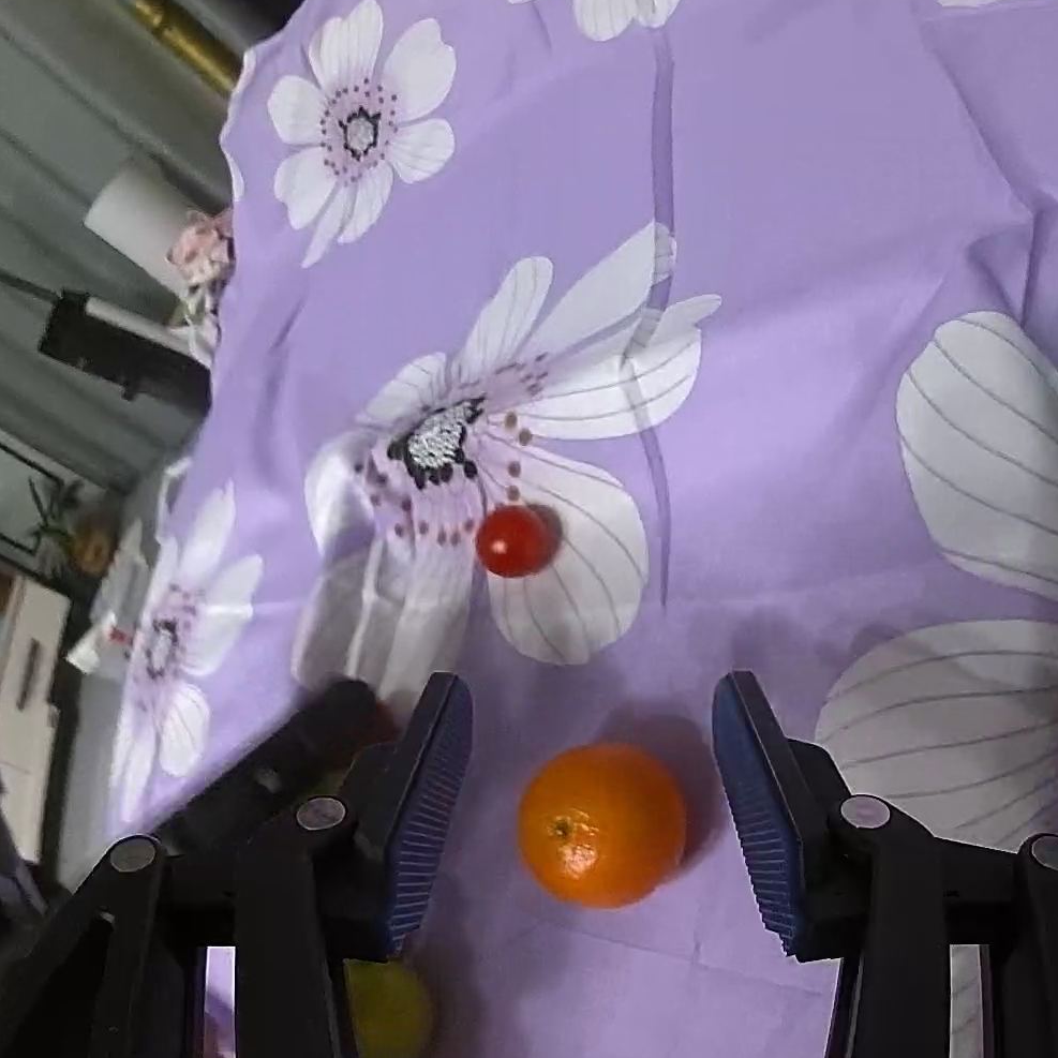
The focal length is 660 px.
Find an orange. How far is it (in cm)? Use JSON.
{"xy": [602, 825], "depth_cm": 14.4}
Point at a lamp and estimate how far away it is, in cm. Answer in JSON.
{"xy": [134, 217], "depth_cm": 85.3}
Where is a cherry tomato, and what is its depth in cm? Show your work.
Position in the image: (515, 541)
Edges: (475, 541), (559, 541)
Apparent size = 559 - 475 = 84 px
Real size ~ 3.0 cm
Depth = focal length * real size / apparent size = 660 * 3.0 / 84 = 23.6 cm
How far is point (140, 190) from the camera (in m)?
0.84
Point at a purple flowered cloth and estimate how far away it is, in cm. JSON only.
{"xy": [815, 136], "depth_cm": 25.8}
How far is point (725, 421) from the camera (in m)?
0.21
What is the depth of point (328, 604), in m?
0.26
